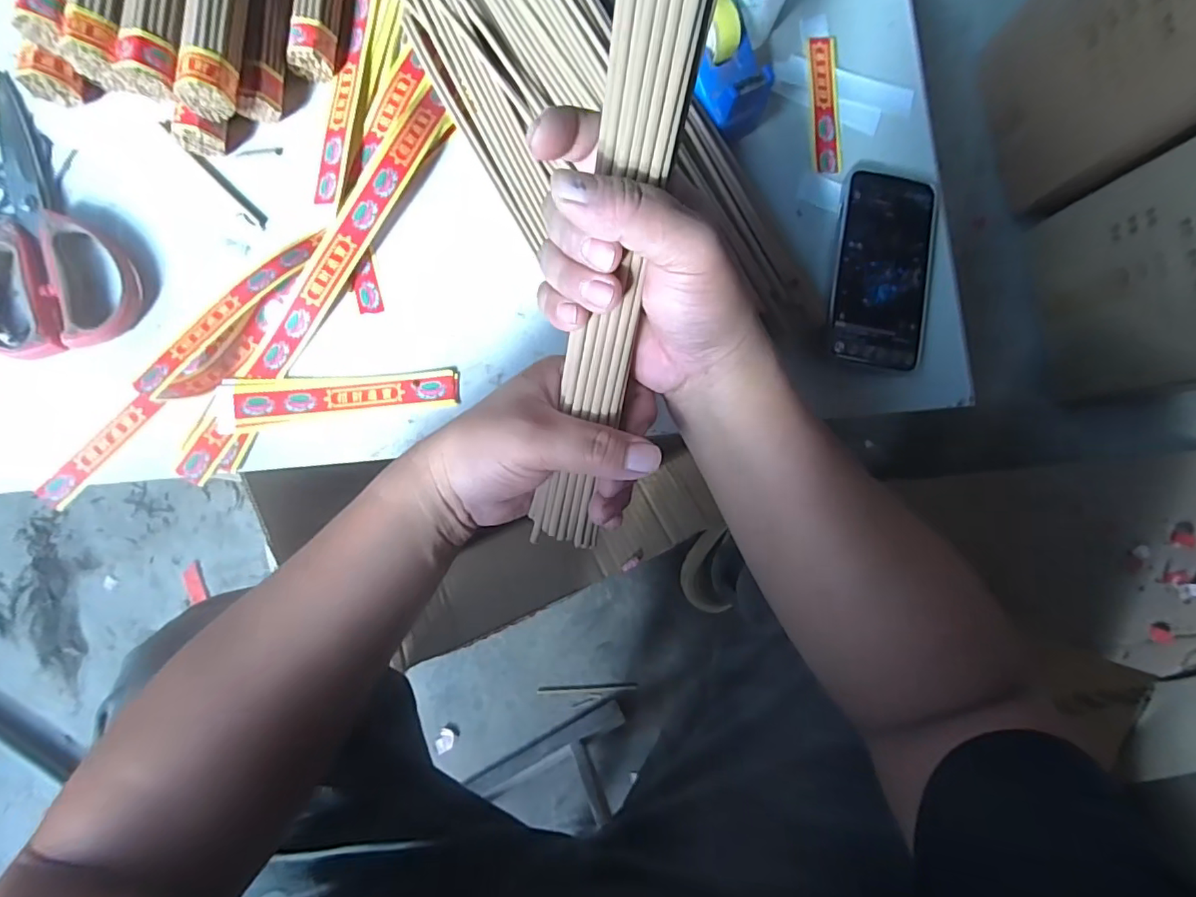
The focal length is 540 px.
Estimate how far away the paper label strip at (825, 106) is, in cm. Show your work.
Edges: (820, 36), (829, 176)
Physical size across the line of sight ≈ 11.5 cm
Size in the image = sqrt((829 - 820)^2 + (176 - 36)^2) = 140 px
Distance from the camera = focal length * physical size / size in the image = 540 * 11.5 / 140 = 44.4 cm
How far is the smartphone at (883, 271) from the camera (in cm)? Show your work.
Edges: (896, 175), (870, 366)
Physical size across the line of sight ≈ 15.3 cm
Size in the image = sqrt((896 - 870)^2 + (366 - 175)^2) = 193 px
Distance from the camera = focal length * physical size / size in the image = 540 * 15.3 / 193 = 42.8 cm
